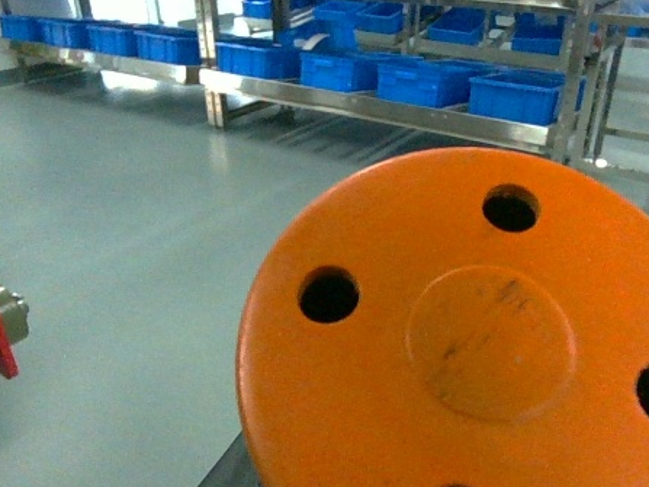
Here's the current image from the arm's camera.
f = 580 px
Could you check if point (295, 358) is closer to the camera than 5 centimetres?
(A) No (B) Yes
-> (A) No
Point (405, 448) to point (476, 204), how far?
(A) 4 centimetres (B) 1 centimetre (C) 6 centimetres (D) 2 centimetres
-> (A) 4 centimetres
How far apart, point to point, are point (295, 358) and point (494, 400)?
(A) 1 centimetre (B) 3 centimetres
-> (B) 3 centimetres
